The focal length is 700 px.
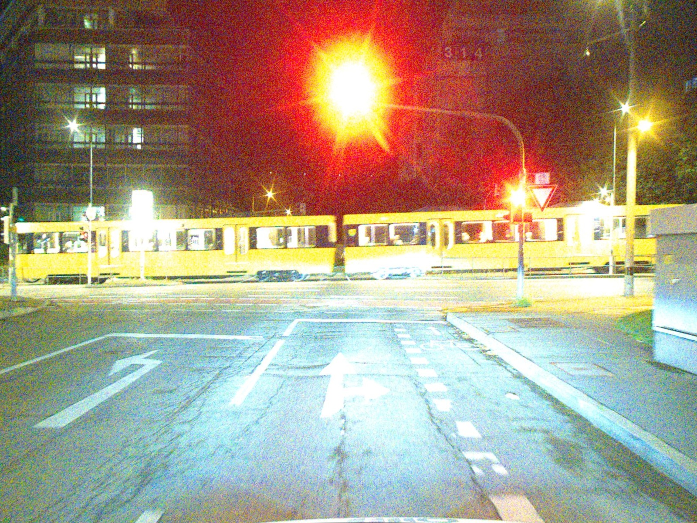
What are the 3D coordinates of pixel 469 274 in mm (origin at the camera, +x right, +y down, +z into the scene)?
(6099, 614, 35287)

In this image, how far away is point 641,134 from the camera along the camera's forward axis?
73.2ft

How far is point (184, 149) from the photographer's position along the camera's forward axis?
7152cm

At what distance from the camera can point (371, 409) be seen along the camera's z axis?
673 centimetres

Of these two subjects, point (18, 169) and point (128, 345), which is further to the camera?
point (18, 169)

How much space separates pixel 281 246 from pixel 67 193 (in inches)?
1653

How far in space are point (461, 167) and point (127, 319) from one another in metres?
53.2

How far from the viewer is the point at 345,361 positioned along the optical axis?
9.74m

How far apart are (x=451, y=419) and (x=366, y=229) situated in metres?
33.3

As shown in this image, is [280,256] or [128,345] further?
[280,256]

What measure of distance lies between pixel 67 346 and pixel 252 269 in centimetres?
2783

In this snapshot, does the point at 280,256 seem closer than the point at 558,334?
No

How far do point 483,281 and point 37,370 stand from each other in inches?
1036

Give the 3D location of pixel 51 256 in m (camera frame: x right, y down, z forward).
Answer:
(-16.70, -0.28, 39.99)

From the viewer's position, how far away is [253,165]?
43281 mm

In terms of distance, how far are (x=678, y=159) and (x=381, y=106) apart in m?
50.2

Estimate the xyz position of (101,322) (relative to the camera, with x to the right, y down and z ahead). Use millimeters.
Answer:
(-5214, 1226, 14990)

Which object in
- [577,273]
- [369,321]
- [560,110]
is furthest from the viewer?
[560,110]

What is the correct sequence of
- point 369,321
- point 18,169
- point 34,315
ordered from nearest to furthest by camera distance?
point 369,321, point 34,315, point 18,169

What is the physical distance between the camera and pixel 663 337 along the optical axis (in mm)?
8934

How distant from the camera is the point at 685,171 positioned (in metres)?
55.5

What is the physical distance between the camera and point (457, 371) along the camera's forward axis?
9.04 meters

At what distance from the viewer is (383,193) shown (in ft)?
238
